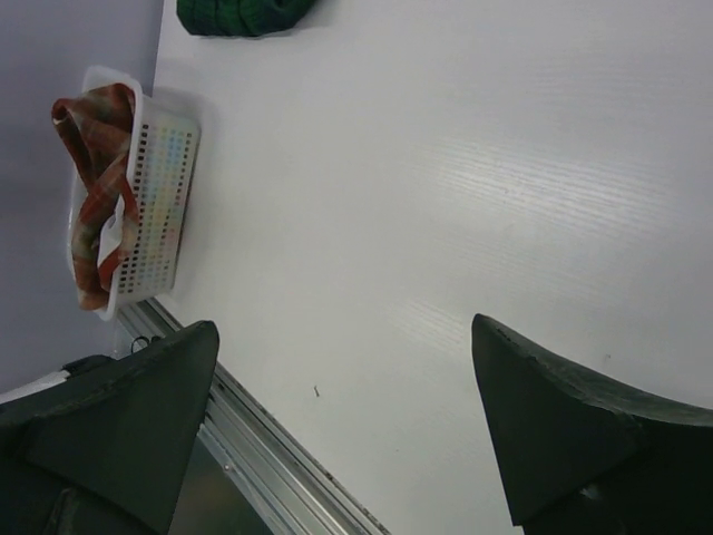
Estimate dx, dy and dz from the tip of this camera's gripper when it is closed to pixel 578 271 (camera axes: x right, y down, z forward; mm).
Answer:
(151, -19, 140)

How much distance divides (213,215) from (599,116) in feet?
1.637

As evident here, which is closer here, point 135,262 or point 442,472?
point 442,472

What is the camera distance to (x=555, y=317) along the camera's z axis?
0.984ft

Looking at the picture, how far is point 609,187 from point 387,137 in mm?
196

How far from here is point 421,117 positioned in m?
0.376

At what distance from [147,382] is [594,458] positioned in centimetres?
9.1

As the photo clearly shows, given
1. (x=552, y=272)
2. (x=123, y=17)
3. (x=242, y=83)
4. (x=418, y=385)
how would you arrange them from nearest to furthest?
1. (x=552, y=272)
2. (x=418, y=385)
3. (x=242, y=83)
4. (x=123, y=17)

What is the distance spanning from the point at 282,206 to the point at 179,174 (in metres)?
0.227

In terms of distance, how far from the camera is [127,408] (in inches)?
3.58

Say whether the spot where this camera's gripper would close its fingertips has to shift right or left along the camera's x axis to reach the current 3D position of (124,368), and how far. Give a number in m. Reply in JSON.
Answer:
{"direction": "left", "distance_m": 0.048}

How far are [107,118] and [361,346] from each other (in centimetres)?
43.9

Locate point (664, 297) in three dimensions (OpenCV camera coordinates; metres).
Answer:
(0.180, 0.015, 0.256)

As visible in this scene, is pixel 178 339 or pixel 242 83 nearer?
pixel 178 339

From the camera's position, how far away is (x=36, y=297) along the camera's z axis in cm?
79.6

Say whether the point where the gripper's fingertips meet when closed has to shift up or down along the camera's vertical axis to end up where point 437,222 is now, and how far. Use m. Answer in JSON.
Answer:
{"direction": "up", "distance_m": 0.059}

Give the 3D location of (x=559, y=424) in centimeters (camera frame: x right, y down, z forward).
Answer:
(3.8, 2.9, 8.4)

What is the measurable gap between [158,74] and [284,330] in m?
0.541

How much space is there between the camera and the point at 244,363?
0.572 metres

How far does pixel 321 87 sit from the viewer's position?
0.464 meters

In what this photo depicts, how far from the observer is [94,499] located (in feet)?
0.262

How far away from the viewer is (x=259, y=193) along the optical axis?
21.40 inches

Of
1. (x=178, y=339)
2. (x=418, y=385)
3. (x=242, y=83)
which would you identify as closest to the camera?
(x=178, y=339)

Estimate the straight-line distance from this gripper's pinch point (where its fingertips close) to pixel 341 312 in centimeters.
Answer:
29.7

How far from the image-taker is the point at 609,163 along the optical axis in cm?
27.6

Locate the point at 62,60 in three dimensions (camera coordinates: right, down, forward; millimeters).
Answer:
(-480, -341, 707)

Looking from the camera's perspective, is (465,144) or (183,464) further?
(465,144)
